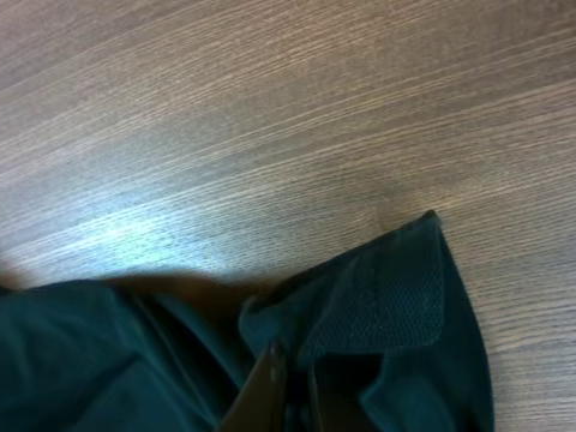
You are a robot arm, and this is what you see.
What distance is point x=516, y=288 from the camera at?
21.8 centimetres

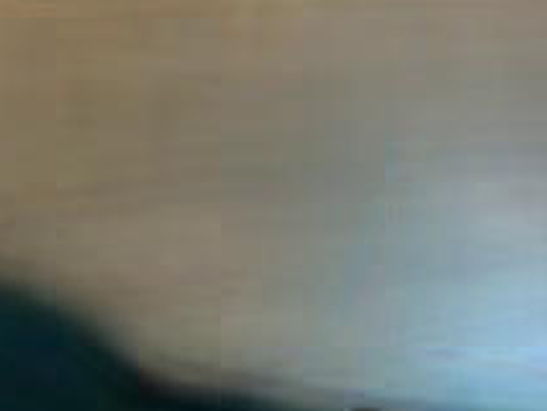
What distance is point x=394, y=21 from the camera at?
36.3 centimetres

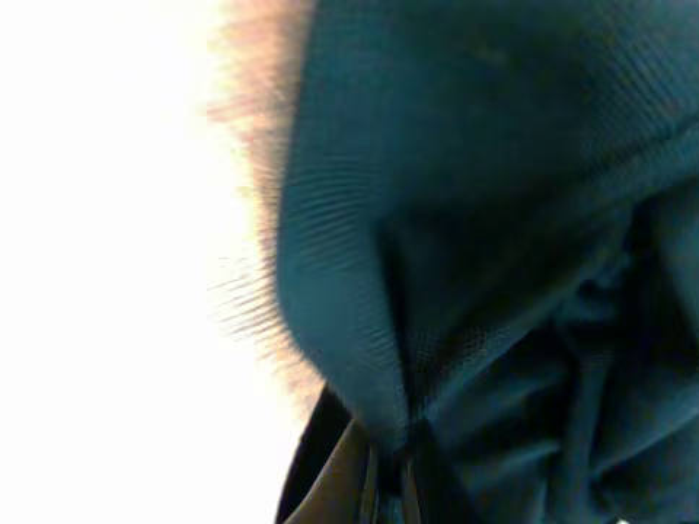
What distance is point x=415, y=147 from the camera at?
13.2 centimetres

